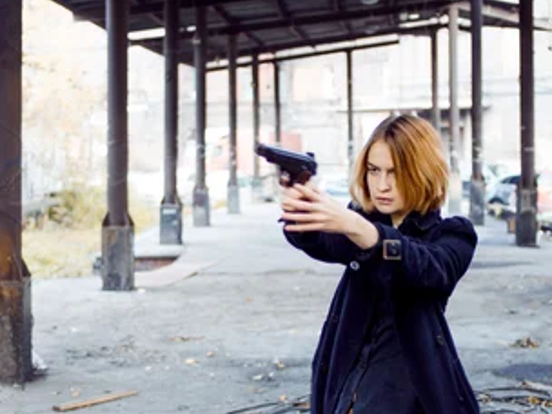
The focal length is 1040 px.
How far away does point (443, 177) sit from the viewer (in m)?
2.85

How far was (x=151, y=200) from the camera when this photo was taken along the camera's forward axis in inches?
1381

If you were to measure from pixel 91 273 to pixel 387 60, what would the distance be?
3218cm

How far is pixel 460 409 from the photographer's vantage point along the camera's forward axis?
269cm

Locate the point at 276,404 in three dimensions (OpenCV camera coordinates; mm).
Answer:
(6, 1271, 6637)

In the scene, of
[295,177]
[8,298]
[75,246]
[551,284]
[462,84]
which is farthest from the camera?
[462,84]

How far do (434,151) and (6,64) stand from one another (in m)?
5.26

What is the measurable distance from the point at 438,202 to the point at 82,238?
62.1ft

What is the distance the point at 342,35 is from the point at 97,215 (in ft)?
34.0

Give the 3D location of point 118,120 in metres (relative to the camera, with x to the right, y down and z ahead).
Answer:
(-1.80, -0.99, 12.09)

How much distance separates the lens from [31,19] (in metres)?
33.0

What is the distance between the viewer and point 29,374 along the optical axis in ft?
25.0

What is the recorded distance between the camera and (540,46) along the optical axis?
42.1m

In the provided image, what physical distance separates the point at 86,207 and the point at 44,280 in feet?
38.4

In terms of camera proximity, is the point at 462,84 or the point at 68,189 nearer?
the point at 68,189

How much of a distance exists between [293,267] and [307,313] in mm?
4422

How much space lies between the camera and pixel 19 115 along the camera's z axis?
7499 mm

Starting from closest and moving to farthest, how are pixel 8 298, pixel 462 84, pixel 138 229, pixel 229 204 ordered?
pixel 8 298, pixel 138 229, pixel 229 204, pixel 462 84

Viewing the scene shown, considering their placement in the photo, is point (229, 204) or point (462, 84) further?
point (462, 84)

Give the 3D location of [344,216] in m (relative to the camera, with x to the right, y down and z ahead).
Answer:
(0.16, 0.02, 2.46)

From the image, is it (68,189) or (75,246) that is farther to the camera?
(68,189)

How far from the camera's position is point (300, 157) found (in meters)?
2.54

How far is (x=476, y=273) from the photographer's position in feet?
45.6
